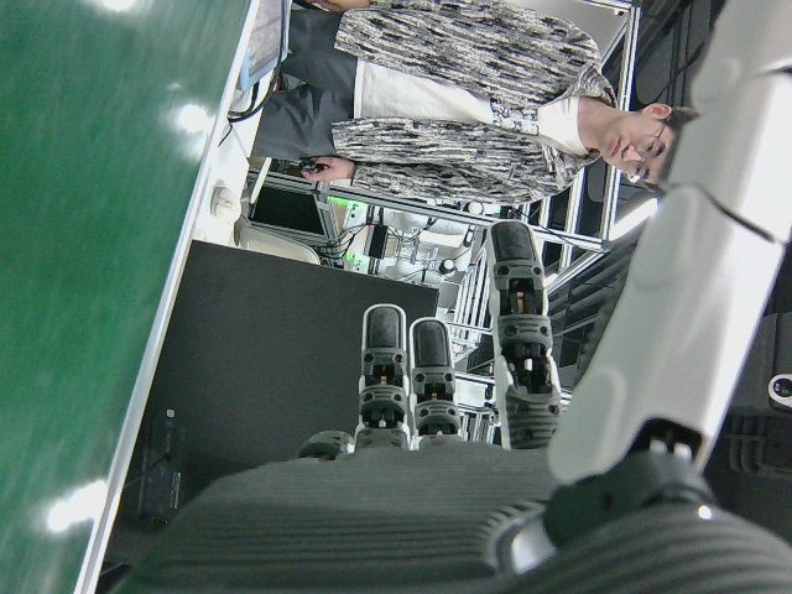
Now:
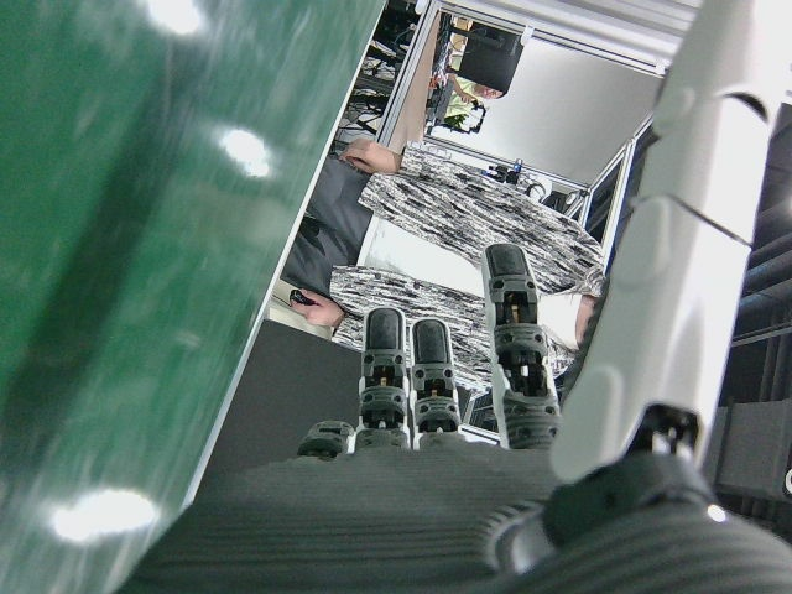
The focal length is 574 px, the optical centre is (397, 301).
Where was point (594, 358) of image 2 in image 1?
on the gripper
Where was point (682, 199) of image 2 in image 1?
moved
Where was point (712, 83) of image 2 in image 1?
moved
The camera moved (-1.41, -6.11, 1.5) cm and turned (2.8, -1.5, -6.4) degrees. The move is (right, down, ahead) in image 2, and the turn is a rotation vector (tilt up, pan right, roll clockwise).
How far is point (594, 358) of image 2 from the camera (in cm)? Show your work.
Match in image 1: it moves with the camera, so can't triangulate
Depth by eye ≈ 8.7 cm
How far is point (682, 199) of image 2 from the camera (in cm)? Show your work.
Match in image 1: it moved, so can't triangulate
Depth by eye ≈ 8.4 cm
